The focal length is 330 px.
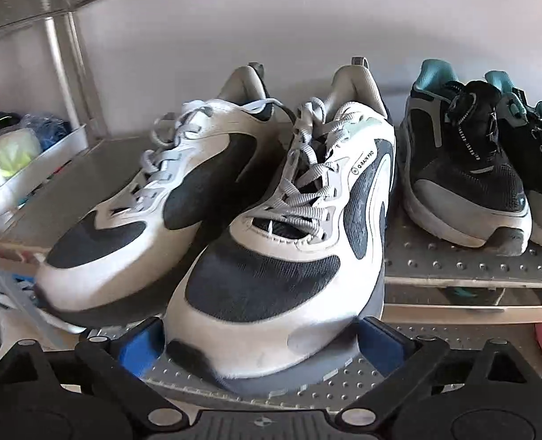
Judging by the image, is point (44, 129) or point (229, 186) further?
point (44, 129)

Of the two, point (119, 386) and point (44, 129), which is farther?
point (44, 129)

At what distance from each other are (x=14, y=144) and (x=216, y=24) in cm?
32.0

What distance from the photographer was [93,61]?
423mm

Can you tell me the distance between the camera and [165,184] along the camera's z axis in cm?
19.2

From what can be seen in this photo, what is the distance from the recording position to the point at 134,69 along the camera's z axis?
0.428 m

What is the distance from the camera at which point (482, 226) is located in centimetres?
18.8

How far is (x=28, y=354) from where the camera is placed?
0.065m

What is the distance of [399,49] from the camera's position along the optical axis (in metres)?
0.358

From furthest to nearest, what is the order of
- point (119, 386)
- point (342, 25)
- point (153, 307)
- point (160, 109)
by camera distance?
point (160, 109), point (342, 25), point (153, 307), point (119, 386)

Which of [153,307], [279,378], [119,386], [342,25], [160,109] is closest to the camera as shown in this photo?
[119,386]

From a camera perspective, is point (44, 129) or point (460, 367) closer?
point (460, 367)

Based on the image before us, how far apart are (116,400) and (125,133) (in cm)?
51.3

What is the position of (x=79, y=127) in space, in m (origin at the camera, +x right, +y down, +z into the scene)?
(-0.305, -0.153, 0.452)

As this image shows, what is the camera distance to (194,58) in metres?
0.409

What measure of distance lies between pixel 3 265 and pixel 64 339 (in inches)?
6.87

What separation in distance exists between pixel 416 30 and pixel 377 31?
51mm

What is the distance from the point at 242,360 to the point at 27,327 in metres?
0.718

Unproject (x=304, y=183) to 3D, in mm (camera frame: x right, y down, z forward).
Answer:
(15, -16, 146)

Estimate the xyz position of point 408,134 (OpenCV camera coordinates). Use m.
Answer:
(0.133, -0.084, 0.294)

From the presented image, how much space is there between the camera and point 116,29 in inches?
15.25

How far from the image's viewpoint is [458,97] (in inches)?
9.98
